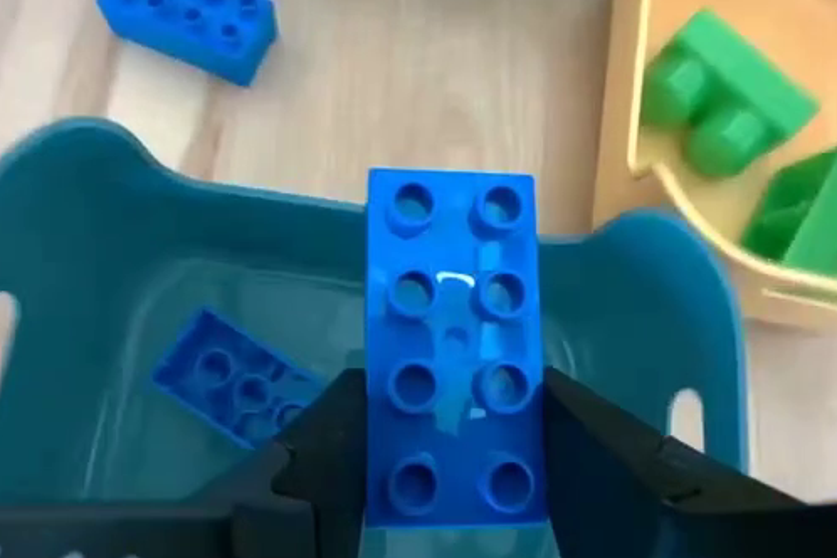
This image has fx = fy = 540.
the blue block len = 60 mm
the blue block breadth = 30 mm
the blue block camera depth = 93 mm
